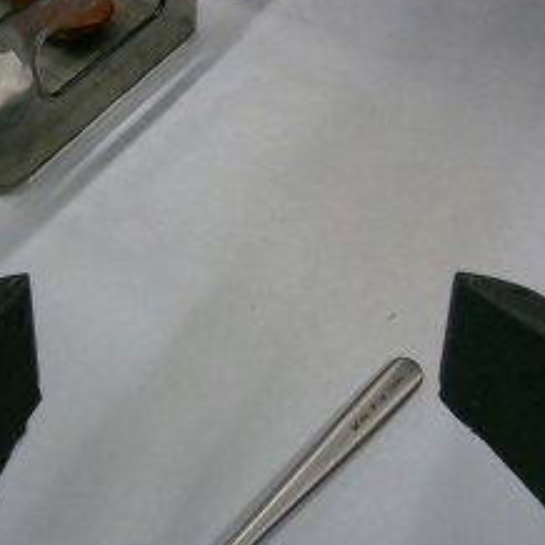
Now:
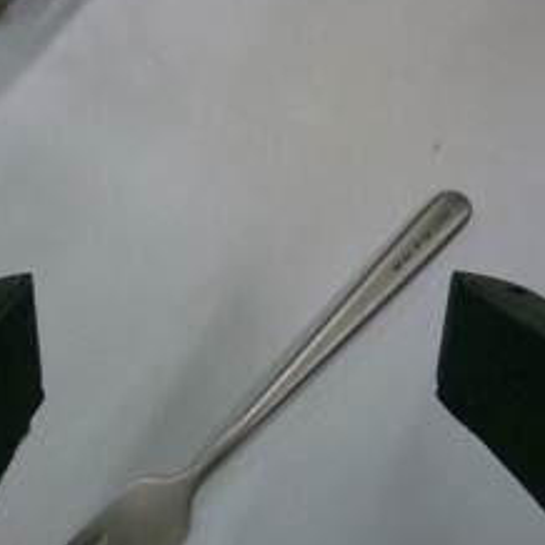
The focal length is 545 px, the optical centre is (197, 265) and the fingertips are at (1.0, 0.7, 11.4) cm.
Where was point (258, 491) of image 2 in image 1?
out of view
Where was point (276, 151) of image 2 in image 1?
[250, 313]
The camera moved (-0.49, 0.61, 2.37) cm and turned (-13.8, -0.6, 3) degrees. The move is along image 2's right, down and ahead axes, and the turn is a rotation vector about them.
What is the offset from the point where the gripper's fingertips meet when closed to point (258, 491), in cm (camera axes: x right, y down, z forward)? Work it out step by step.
Same point in image 1: out of view, so can't triangulate
Estimated depth ≈ 16.0 cm
Right of the camera = (x - centre x) × depth / focal length = (258 - 197) × 16.0 / 545 = 1.8 cm
Down from the camera = (y - centre y) × depth / focal length = (491 - 265) × 16.0 / 545 = 6.6 cm
From the fingertips = (right, down, depth) - fingertips = (1.8, 6.6, 16.0) - (1.0, 0.7, 11.4) = (0.8, 5.9, 4.6) cm
If I closed now, would that point be between the fingertips? no
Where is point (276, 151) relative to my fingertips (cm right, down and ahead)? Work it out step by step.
Same point in image 1: (250, 313)
Lens distortion: small
With the camera's turn undone = (250, 313) rotated by (13.8, 0.6, -3) degrees = (255, 178)
Parallax in y = 178 - 151 = 27 px
Pixels from centre = 178 - 265 = -87 px
Depth = (focal length × move down - pixels from centre × move ahead) / parallax = (545 × 0.61 - (-87) × 2.37) / 27 = (332.45 - (-206.19)) / 27 = 538.64 / 27 = 19.9 cm
Right of the camera = (x - centre x) × depth / focal length = (276 - 197) × 19.9 / 545 = 2.9 cm
Down from the camera = (y - centre y) × depth / focal length = (151 - 265) × 19.9 / 545 = -4.2 cm
From the fingertips = (right, down, depth) - fingertips = (2.9, -4.2, 19.9) - (1.0, 0.7, 11.4) = (1.9, -4.9, 8.5) cm
If I closed now, would that point be between the fingertips? no
